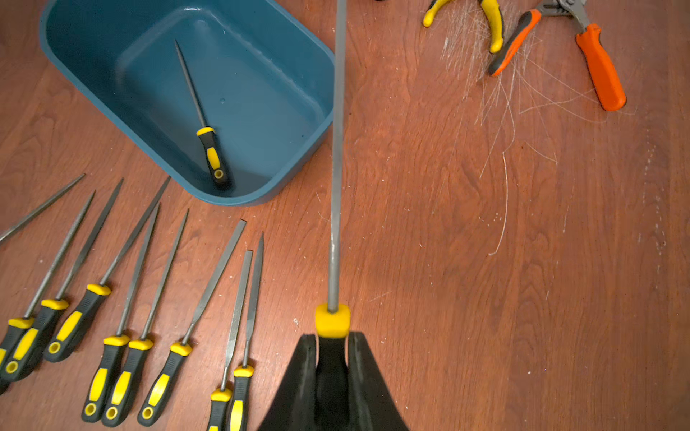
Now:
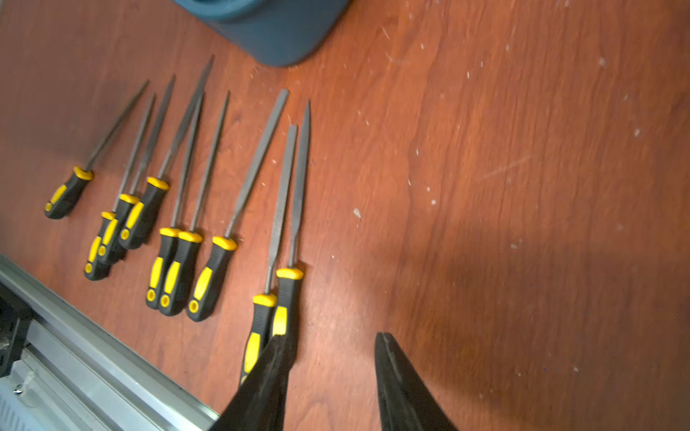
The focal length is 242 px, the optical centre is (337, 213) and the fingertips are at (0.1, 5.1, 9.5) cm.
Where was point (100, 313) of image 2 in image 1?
out of view
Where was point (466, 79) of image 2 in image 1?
[363, 240]
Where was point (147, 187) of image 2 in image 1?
[85, 294]
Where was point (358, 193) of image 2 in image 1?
[297, 307]
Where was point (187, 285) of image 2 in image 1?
[135, 391]
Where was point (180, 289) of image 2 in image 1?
[129, 397]
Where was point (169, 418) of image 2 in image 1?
out of view
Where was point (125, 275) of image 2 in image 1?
[36, 388]
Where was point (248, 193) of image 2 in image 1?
[206, 304]
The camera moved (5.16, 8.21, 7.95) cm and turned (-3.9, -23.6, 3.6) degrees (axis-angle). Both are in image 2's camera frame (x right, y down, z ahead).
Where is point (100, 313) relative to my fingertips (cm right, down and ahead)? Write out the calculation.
Same point in image 1: out of view, so can't triangulate
Depth ≈ 22.8 cm
Right of the camera ≈ -22.4 cm
Down from the camera ≈ 8.8 cm
Offset = (right, down, depth) - fingertips = (-22.4, 8.8, 22.8) - (0.1, 5.1, 9.5) = (-22.5, 3.7, 13.3) cm
Would the fingertips close on that exact spot? no
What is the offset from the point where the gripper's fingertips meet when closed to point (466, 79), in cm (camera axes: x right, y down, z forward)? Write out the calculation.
Same point in image 1: (363, 240)
Lens distortion: small, but non-square pixels can throw off triangulation
Depth ≈ 14.9 cm
Right of the camera ≈ 8.0 cm
Down from the camera ≈ -7.7 cm
Offset = (right, down, depth) - fingertips = (8.0, -7.7, 14.9) - (0.1, 5.1, 9.5) = (7.9, -12.8, 5.4) cm
Would the fingertips close on that exact spot? no
